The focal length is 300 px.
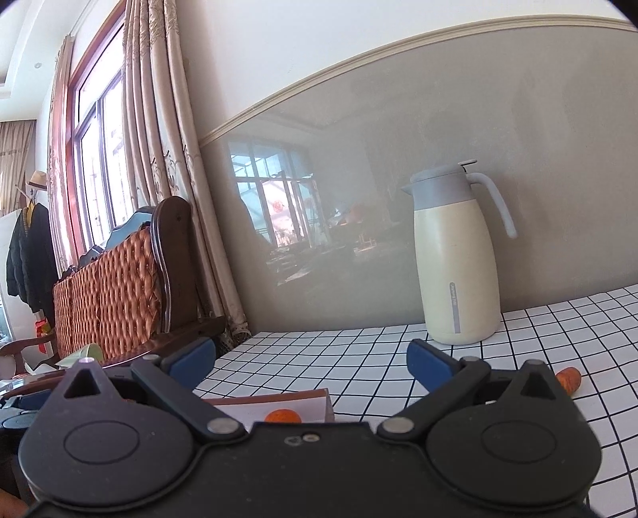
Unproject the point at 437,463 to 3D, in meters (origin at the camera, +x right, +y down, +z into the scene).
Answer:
(0.023, 0.036, 0.043)

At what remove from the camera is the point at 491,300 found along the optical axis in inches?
15.36

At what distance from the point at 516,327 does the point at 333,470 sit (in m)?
0.475

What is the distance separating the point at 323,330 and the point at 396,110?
1.654ft

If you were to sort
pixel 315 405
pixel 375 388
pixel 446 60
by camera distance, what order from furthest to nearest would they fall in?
pixel 446 60 > pixel 375 388 > pixel 315 405

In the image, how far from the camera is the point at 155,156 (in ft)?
2.412

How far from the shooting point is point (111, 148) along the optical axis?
1255mm

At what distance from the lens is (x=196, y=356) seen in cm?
10.8

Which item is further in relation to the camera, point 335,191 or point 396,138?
point 335,191

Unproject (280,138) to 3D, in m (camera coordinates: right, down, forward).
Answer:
(-0.073, -0.305, 0.632)

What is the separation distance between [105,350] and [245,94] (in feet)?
3.046

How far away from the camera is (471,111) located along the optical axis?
0.434 meters

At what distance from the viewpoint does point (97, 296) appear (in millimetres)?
912

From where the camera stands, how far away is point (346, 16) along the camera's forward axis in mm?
491

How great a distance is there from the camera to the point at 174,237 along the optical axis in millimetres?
685

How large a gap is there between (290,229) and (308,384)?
1.199 feet

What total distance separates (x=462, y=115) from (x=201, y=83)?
0.736m

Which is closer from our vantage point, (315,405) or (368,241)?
(315,405)

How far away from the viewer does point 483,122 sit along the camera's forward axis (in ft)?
1.405

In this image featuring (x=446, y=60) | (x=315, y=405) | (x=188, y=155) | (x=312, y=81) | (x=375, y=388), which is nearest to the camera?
(x=315, y=405)

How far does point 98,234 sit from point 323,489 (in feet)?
7.170

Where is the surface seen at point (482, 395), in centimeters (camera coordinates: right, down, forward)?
(5.2, 3.9, 7.6)

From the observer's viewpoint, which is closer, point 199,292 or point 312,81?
point 312,81
